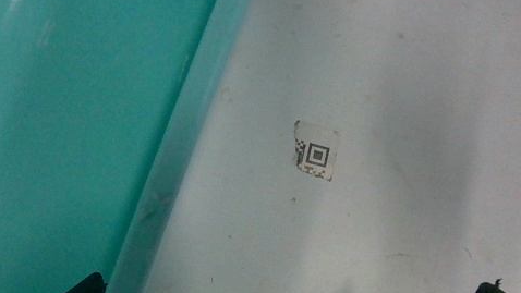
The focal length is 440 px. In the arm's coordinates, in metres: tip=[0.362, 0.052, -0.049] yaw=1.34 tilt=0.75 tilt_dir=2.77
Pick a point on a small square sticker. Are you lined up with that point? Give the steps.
Small square sticker: at (315, 151)
Where the gripper would land, going straight down: (259, 288)
Offset right in the picture ≈ 0.020 m
Offset up in the picture ≈ 0.048 m
Picture right, in the arm's axes = (cos(yaw), sin(yaw)) = (cos(1.34), sin(1.34)) = (0.229, 0.973)
Picture up, in the arm's axes = (-sin(yaw), cos(yaw)) = (-0.973, 0.229)
Move = offset right × picture right + offset up × picture up = 0.020 × (0.229, 0.973) + 0.048 × (-0.973, 0.229) = (-0.042, 0.030) m
Target = tip + move = (0.362, 0.052) + (-0.042, 0.030) = (0.320, 0.082) m
Length of the move = √((-0.042)² + 0.030²) = 0.052 m
Lined up (within 0.02 m)? 0.052 ≥ 0.02, so no
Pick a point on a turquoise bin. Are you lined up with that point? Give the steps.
Turquoise bin: at (36, 117)
Where the gripper would land, going straight down: (259, 288)
Offset right in the picture ≈ -0.078 m
Offset up in the picture ≈ 0.056 m
Picture right, in the arm's axes = (cos(yaw), sin(yaw)) = (cos(1.34), sin(1.34)) = (0.229, 0.973)
Picture up, in the arm's axes = (-sin(yaw), cos(yaw)) = (-0.973, 0.229)
Move = offset right × picture right + offset up × picture up = -0.078 × (0.229, 0.973) + 0.056 × (-0.973, 0.229) = (-0.072, -0.063) m
Target = tip + move = (0.362, 0.052) + (-0.072, -0.063) = (0.290, -0.011) m
Length of the move = √((-0.072)² + (-0.063)²) = 0.096 m
Lined up (within 0.02 m)? 0.096 ≥ 0.02, so no
